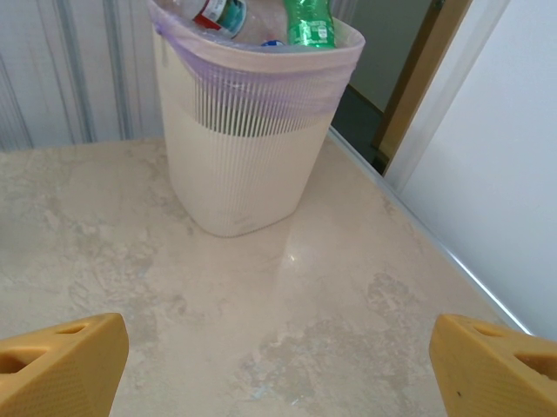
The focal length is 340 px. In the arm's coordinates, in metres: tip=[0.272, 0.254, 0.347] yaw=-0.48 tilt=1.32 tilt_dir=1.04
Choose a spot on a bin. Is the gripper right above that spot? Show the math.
Bin: pixel (244, 148)
Spot straight below the gripper: below the picture
Offset right in the picture ≈ -0.014 m
Offset up in the picture ≈ 0.309 m
Picture right, in the arm's axes = (cos(yaw), sin(yaw)) = (cos(-0.48), sin(-0.48)) = (0.887, -0.462)
Picture up, in the arm's axes = (-sin(yaw), cos(yaw)) = (0.462, 0.887)
Move = offset right × picture right + offset up × picture up = -0.014 × (0.887, -0.462) + 0.309 × (0.462, 0.887) = (0.130, 0.281) m
Target = tip + move = (0.272, 0.254) + (0.130, 0.281) = (0.402, 0.535) m
Length of the move = √(0.130² + 0.281²) = 0.310 m
Lined up (within 0.02 m)? 0.310 ≥ 0.02, so no
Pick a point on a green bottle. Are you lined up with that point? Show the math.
Green bottle: pixel (309, 21)
Spot straight below the gripper: below the picture
Offset right in the picture ≈ 0.040 m
Offset up in the picture ≈ 0.440 m
Picture right, in the arm's axes = (cos(yaw), sin(yaw)) = (cos(-0.48), sin(-0.48)) = (0.887, -0.462)
Picture up, in the arm's axes = (-sin(yaw), cos(yaw)) = (0.462, 0.887)
Move = offset right × picture right + offset up × picture up = 0.040 × (0.887, -0.462) + 0.440 × (0.462, 0.887) = (0.239, 0.372) m
Target = tip + move = (0.272, 0.254) + (0.239, 0.372) = (0.511, 0.626) m
Length of the move = √(0.239² + 0.372²) = 0.442 m
Lined up (within 0.02 m)? 0.442 ≥ 0.02, so no
